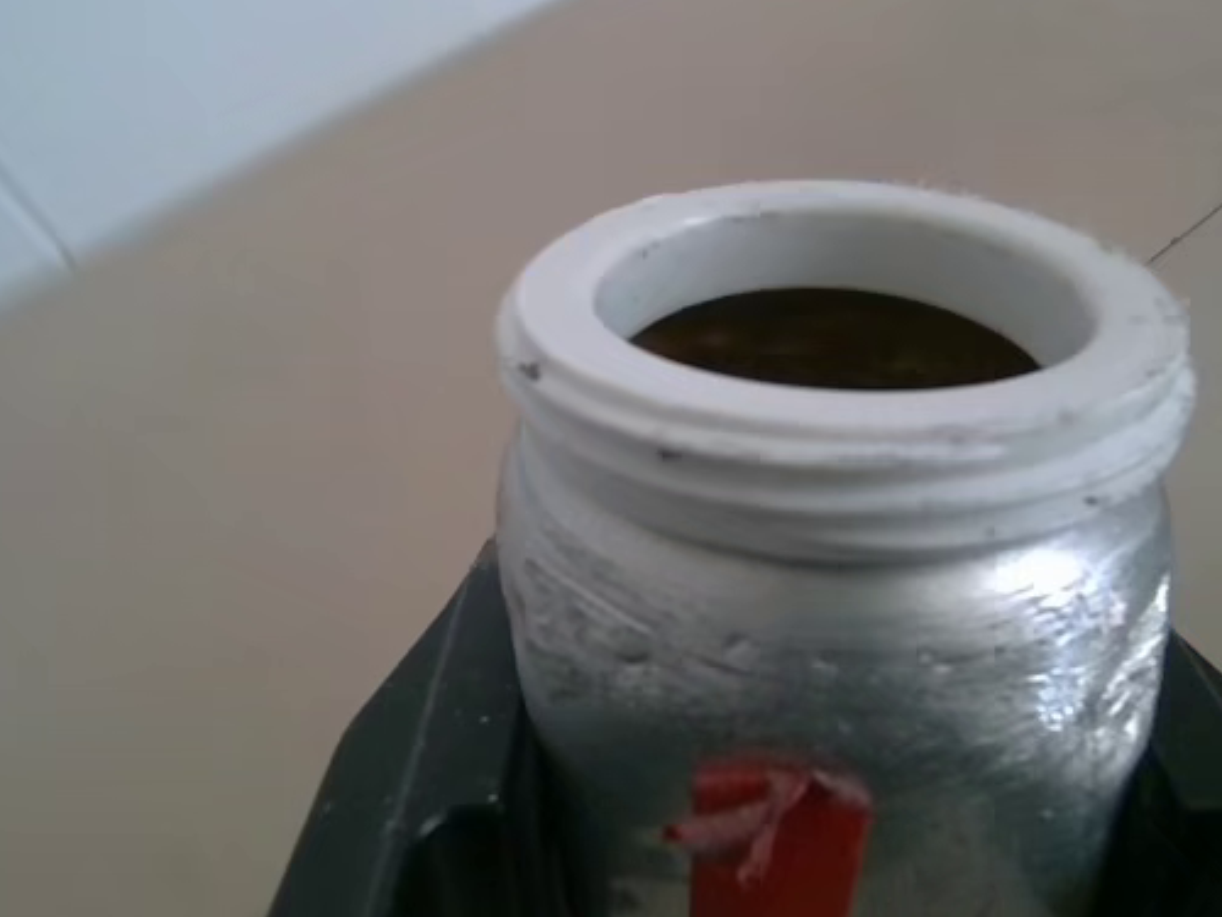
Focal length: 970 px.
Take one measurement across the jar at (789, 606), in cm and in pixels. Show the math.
Actual span ≈ 4.2 cm
Edge pixels: (509, 599), (1167, 616)
Span in the image = √((1167 − 509)² + (616 − 599)²) = 658 px
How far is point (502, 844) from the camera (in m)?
0.059
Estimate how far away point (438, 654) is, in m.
0.069
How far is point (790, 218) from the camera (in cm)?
6.9
